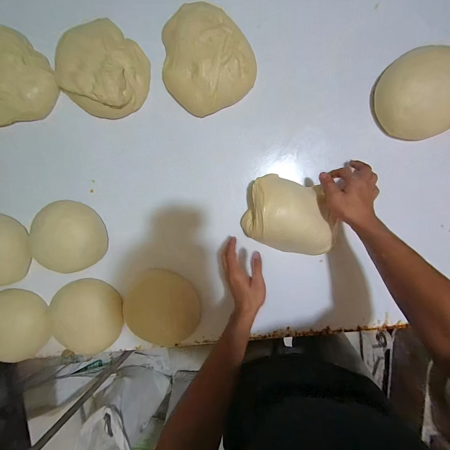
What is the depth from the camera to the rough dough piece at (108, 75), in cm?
49.9
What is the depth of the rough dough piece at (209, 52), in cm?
48.5
